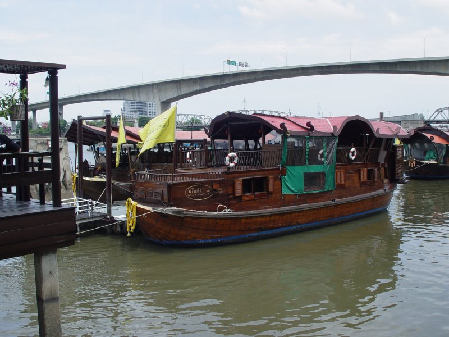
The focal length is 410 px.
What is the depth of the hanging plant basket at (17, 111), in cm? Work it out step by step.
Opposite edges: (17, 104), (17, 120)
Real size ≈ 20.9 cm
Size in pixels = 120 - 104 = 16 px
Depth = focal length × real size / size in pixels = 410 × 20.9 / 16 = 535.6 cm
